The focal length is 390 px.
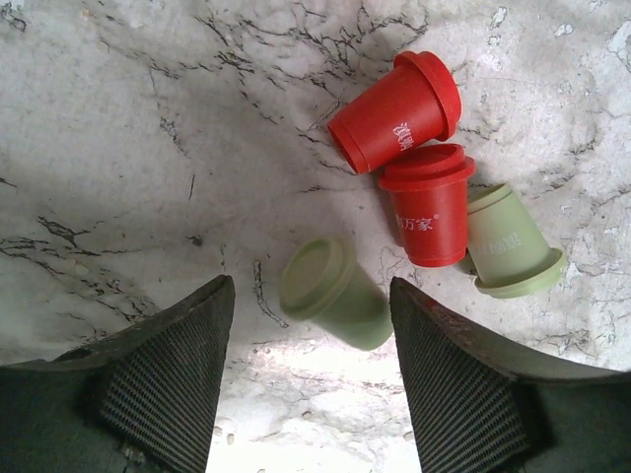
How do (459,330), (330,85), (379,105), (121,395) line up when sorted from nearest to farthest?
(121,395), (459,330), (379,105), (330,85)

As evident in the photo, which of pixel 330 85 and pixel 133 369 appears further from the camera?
pixel 330 85

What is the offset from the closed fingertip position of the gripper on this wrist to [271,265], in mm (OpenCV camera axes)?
(-12, -6, 12)

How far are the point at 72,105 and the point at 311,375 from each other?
14.3cm

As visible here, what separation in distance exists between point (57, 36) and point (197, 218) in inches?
3.12

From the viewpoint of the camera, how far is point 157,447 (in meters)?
0.082

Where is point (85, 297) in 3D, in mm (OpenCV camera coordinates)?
(-89, 23, 148)

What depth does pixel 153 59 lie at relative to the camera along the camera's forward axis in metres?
0.142

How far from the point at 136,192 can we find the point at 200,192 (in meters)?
0.024

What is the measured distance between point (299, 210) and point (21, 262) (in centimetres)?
10.6

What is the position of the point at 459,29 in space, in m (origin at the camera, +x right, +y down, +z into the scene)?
(0.062, -0.090, 0.165)

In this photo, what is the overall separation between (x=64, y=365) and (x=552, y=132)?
207 millimetres

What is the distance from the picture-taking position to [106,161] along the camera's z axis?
5.64 inches

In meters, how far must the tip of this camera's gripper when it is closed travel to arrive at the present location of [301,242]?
0.021

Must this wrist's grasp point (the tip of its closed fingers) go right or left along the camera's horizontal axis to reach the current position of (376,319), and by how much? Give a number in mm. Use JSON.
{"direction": "right", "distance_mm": 30}

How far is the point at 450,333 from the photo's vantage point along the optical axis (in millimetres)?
88

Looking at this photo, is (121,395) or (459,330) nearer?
(121,395)

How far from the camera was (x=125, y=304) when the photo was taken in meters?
0.152

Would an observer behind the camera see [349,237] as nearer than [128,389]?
No

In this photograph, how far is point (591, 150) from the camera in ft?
0.613

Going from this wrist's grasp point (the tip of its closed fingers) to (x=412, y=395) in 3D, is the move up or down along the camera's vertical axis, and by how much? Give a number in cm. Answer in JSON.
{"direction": "down", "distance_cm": 2.9}

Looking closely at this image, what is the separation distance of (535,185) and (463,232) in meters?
0.060

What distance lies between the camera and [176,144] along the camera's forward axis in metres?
0.148

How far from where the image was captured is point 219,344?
12.8 centimetres

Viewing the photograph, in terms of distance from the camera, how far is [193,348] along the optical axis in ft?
0.343

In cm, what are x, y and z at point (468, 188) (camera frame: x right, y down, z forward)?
(7.0, -2.3, 17.6)

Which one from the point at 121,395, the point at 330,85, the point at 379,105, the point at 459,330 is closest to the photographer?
the point at 121,395
